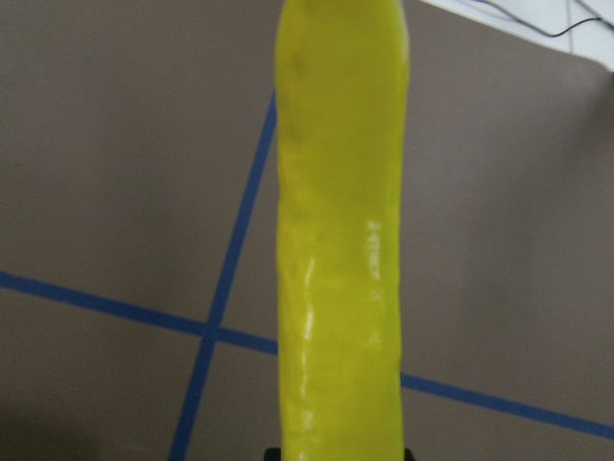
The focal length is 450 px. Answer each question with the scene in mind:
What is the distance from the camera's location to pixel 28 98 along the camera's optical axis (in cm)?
33.9

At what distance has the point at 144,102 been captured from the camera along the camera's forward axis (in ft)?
1.178

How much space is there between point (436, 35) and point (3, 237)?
0.426m

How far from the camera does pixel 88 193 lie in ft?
1.065

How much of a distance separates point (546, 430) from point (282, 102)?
0.332 m

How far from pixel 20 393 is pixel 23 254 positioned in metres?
0.090

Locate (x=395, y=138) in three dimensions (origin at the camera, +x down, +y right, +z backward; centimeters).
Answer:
(-3.1, 3.0, -15.0)

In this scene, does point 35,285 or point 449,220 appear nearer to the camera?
point 35,285

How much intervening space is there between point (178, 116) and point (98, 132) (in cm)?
6.2

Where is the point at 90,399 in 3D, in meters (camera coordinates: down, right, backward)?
(0.105, -0.137, -0.281)

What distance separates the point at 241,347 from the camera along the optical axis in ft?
1.023

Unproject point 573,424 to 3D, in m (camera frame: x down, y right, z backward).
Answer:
(0.150, 0.208, -0.346)

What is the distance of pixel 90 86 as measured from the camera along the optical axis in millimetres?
353

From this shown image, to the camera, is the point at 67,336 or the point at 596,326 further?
the point at 596,326

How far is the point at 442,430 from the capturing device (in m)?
0.322

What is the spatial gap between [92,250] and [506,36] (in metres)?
0.459

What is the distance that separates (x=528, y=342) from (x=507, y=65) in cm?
28.4

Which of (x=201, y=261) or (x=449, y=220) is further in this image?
(x=449, y=220)

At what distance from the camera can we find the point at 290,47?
0.145 m

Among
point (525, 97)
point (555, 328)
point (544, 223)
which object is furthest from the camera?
point (525, 97)

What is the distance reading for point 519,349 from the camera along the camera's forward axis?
0.358 metres

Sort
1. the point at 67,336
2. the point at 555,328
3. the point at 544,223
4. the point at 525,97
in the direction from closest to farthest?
1. the point at 67,336
2. the point at 555,328
3. the point at 544,223
4. the point at 525,97

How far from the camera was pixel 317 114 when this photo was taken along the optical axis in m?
0.144
